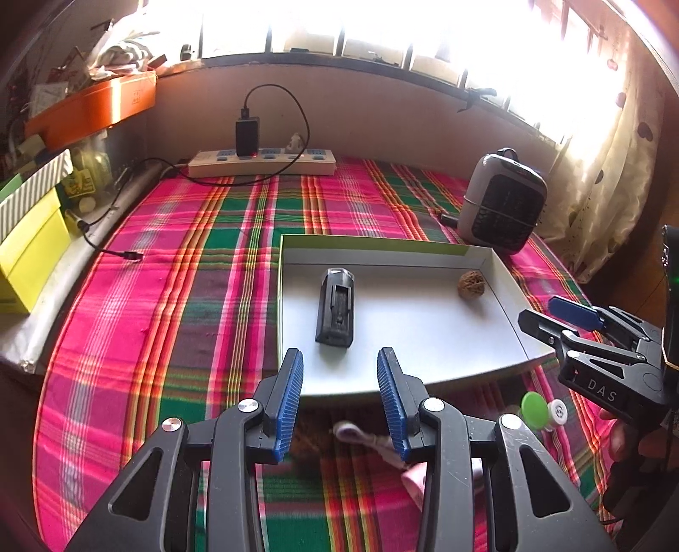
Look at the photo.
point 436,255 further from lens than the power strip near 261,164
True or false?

false

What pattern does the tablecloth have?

It has a plaid pattern in pink, green, yellow and other colours.

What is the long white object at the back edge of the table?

It is a power strip with a black adapter plugged into it.

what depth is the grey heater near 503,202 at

27.7 centimeters

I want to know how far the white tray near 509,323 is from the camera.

24.0 centimeters

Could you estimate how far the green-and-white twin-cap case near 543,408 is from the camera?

14.4 centimeters

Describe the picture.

A gripper's two blue-padded jaws reach toward a shallow white box holding a black device and a walnut, on a colourful cloth-covered table by a bright window, with another gripper at the right.

